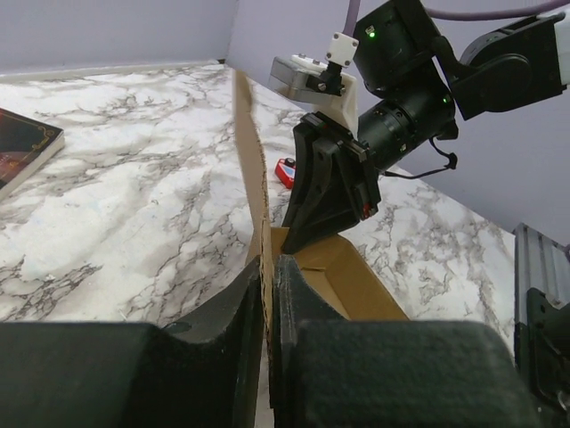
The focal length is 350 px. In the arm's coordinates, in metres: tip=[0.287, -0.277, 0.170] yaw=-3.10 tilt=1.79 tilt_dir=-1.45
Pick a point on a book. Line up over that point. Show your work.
Book: at (30, 142)
Spot straight below the gripper: (204, 420)
Gap right in the picture ≈ -0.233 m
Gap up in the picture ≈ 0.232 m
Picture right, in the arm's axes = (cos(yaw), sin(yaw)) = (cos(-3.10), sin(-3.10)) = (-0.999, -0.042)
Picture up, in the arm's axes = (-sin(yaw), cos(yaw)) = (0.042, -0.999)
Move = gap right × picture right + gap up × picture up = -0.233 × (-0.999, -0.042) + 0.232 × (0.042, -0.999) = (0.243, -0.222) m
Goal = tip + move = (0.287, -0.277) + (0.243, -0.222) = (0.530, -0.499) m
Length of the move = √(0.243² + (-0.222)²) = 0.329 m
Already lined up (within 0.02 m)? 0.329 ≥ 0.02, so no
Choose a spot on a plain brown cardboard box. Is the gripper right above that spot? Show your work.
Plain brown cardboard box: at (333, 267)
Spot straight below the gripper: (204, 420)
Gap right in the picture ≈ 0.099 m
Gap up in the picture ≈ 0.146 m
Picture right, in the arm's axes = (cos(yaw), sin(yaw)) = (cos(-3.10), sin(-3.10)) = (-0.999, -0.042)
Picture up, in the arm's axes = (-sin(yaw), cos(yaw)) = (0.042, -0.999)
Move = gap right × picture right + gap up × picture up = 0.099 × (-0.999, -0.042) + 0.146 × (0.042, -0.999) = (-0.093, -0.150) m
Goal = tip + move = (0.287, -0.277) + (-0.093, -0.150) = (0.194, -0.427) m
Length of the move = √((-0.093)² + (-0.150)²) = 0.176 m
Lined up (within 0.02 m)? 0.176 ≥ 0.02, so no
